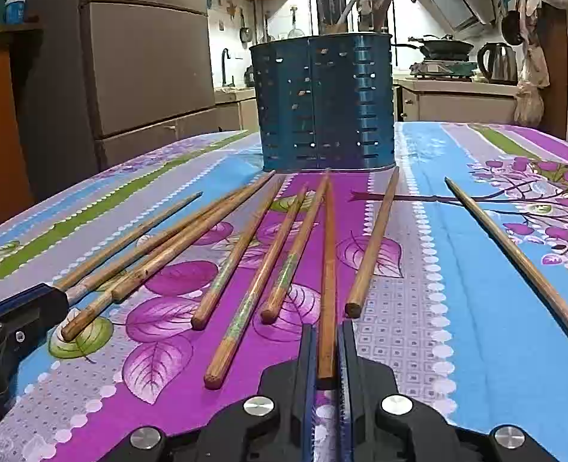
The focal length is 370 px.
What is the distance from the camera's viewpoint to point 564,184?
0.26 m

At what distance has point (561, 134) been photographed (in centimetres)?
106.8

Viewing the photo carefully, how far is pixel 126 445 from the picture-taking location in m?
0.07

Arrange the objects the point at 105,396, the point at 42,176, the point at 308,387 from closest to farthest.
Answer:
the point at 308,387, the point at 105,396, the point at 42,176

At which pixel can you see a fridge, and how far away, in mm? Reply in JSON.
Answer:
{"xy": [146, 38], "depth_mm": 869}

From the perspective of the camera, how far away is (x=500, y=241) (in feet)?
0.61

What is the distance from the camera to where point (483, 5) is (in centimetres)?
161.7

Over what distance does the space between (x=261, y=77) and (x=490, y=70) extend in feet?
5.04

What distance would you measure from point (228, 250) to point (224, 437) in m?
0.16

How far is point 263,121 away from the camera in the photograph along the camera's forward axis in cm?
38.7

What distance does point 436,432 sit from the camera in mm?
65

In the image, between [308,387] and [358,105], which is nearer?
[308,387]

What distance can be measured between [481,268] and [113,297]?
0.19 metres

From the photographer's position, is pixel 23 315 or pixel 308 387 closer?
pixel 308 387

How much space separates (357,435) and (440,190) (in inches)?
9.96

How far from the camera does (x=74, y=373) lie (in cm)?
12.8

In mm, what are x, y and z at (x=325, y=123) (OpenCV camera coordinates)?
(41, -108, 359)

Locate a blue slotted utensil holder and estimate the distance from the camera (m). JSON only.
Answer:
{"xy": [326, 103], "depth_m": 0.350}

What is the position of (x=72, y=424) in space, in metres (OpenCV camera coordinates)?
(-0.077, 0.067, 0.102)
